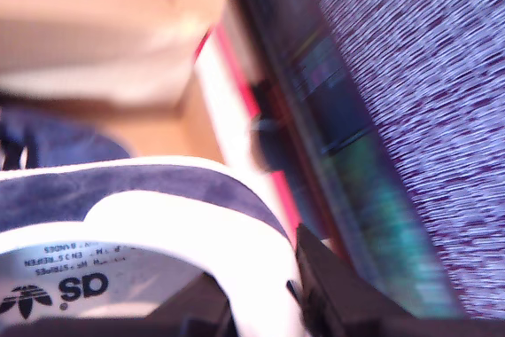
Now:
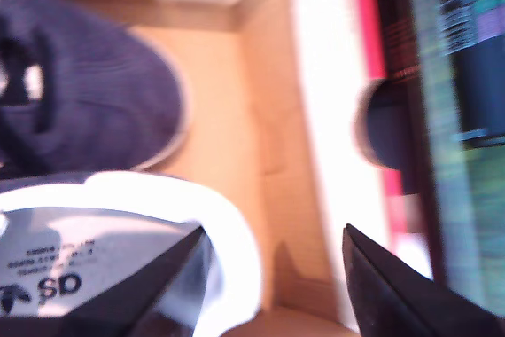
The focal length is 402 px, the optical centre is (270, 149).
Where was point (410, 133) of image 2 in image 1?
[299, 158]
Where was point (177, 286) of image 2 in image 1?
on the gripper
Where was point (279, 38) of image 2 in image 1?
[204, 119]
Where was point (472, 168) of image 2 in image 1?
[337, 168]
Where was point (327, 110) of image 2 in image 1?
[239, 156]
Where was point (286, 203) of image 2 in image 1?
hidden
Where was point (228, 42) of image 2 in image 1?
[175, 133]
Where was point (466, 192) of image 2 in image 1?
[339, 186]
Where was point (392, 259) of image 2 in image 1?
on the gripper
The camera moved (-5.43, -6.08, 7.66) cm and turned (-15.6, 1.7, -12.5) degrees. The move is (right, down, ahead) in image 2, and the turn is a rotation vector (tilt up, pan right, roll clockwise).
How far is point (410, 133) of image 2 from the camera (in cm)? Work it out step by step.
Match in image 1: (299, 158)
Lens distortion: small
With the camera's turn undone = (299, 158) rotated by (15.6, -1.7, 12.5) degrees = (297, 52)
Parallax in x = 297 − 410 = -113 px
Pixels from centre = 297 − 270 = 27 px
Depth = (focal length × move right − pixels from centre × move ahead) ÷ parallax = (402 × (-5.43) − 27 × 7.66) ÷ (-113) = (-2182.86 − 206.82) ÷ (-113) = -2389.68 ÷ (-113) = 21.1 cm
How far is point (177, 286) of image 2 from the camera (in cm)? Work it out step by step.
Match in image 1: it moves with the camera, so can't triangulate
Depth by eye ≈ 9.7 cm
